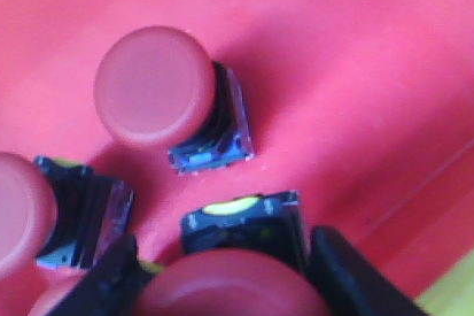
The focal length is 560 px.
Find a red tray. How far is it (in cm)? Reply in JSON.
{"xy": [396, 7], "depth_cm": 23.3}
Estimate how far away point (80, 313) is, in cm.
8.3
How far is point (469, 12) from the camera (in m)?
0.225
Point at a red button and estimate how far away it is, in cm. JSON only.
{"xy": [156, 77], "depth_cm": 17.0}
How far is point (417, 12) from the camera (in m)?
0.230
